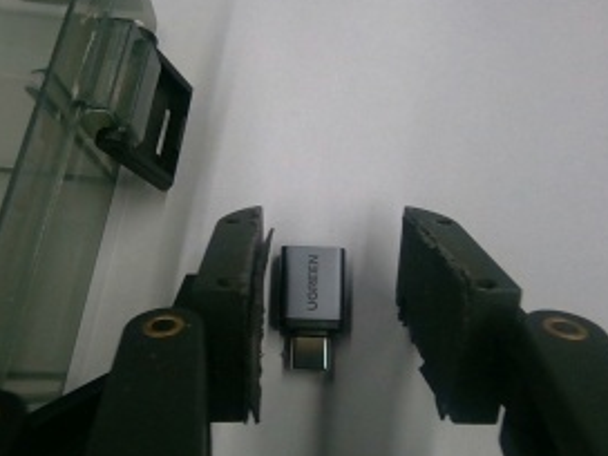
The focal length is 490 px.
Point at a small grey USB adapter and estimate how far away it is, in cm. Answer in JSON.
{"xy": [311, 296], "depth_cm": 10.4}
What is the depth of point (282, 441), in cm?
10.4
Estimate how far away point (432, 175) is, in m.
0.12
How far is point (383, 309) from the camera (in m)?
0.11
